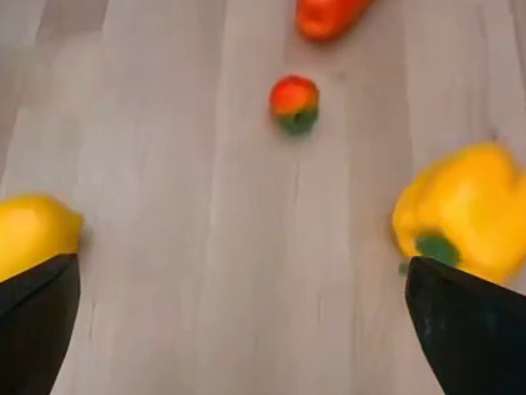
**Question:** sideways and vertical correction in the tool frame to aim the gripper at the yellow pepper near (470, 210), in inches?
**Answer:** right 5.3 in, then down 1.5 in

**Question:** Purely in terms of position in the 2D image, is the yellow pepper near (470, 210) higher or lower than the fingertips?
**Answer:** higher

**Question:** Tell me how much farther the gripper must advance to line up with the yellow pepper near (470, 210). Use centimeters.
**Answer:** ~14.1 cm

